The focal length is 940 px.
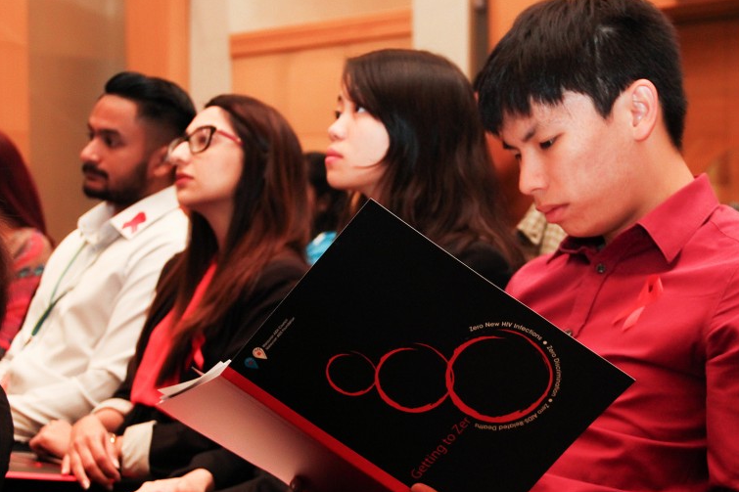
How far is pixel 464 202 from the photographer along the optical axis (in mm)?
2086

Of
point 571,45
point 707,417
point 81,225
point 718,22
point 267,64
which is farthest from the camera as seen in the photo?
point 267,64

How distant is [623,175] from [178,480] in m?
1.04

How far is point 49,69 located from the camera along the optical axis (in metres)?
5.71

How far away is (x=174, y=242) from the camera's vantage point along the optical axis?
110 inches

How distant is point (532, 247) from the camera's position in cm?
291

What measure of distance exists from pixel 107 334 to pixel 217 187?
1.97 feet

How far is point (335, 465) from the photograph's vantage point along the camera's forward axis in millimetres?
1120

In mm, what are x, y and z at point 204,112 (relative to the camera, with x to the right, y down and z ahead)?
(-425, -342, 2429)

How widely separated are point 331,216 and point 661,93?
293 cm

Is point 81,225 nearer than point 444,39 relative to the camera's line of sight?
Yes

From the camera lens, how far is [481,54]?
4.87 m

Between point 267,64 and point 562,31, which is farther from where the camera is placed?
point 267,64

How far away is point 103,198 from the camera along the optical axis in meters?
3.13

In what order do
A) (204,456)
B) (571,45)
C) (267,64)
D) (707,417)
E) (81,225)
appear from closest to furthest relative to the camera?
(707,417) < (571,45) < (204,456) < (81,225) < (267,64)

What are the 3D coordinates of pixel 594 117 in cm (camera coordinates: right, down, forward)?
(31, -17, 127)

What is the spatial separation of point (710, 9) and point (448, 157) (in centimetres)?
292

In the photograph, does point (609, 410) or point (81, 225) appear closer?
point (609, 410)

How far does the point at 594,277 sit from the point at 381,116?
35.3 inches

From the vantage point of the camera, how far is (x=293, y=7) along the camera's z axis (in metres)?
5.78

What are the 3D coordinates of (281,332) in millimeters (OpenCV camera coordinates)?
(-92, 90, 984)

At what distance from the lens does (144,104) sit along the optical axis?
323 centimetres

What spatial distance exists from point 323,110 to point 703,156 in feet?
7.10
